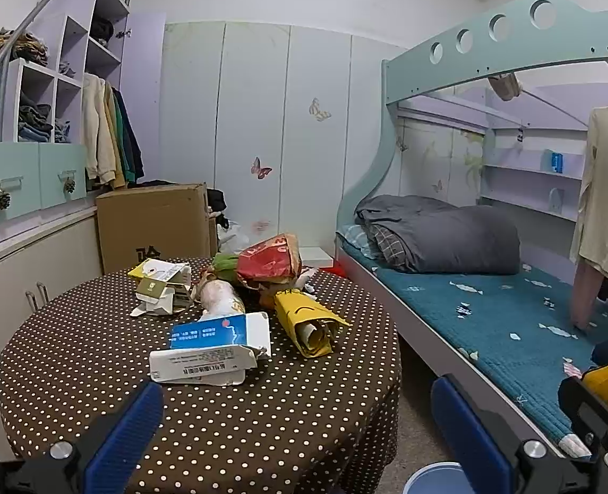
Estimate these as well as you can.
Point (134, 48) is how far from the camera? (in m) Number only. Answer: 1.482
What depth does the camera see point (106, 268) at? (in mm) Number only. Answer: 1185
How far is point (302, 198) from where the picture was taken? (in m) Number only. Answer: 2.016
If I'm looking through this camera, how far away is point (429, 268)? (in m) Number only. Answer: 1.507
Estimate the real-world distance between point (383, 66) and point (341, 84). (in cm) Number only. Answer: 32.7
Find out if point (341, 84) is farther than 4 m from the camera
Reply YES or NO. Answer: NO
